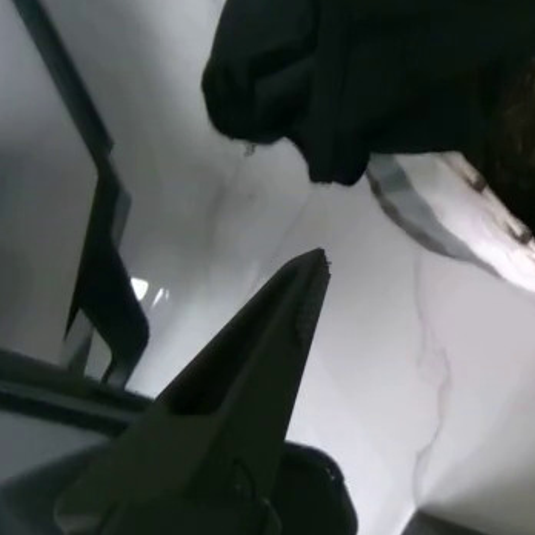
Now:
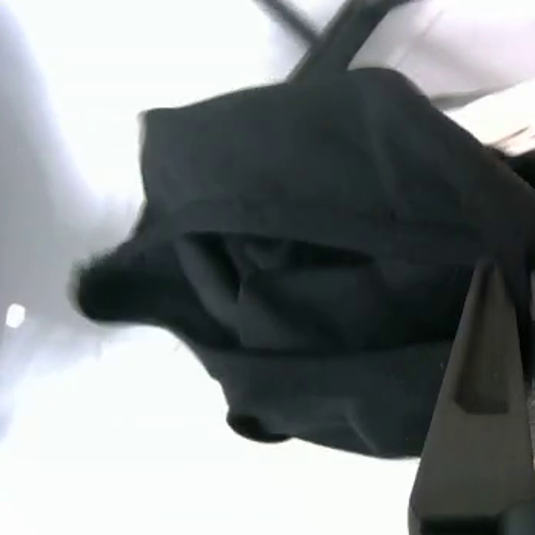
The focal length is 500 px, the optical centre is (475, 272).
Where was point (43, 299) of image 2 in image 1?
[163, 218]
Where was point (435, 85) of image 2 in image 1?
hidden
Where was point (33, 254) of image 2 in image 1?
[154, 180]
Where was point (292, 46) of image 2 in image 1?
out of view
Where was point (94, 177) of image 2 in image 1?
[195, 114]
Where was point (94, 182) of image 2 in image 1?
[195, 118]
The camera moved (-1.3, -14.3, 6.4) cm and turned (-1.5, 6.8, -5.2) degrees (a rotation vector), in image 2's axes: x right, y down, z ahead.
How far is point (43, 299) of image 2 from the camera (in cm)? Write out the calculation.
Match in image 1: (163, 218)
Lens distortion: too large to triangulate
Depth by eye: about 47.8 cm
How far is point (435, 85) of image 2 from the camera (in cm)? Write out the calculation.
Match in image 1: hidden, so can't triangulate
Depth by eye: about 62.5 cm
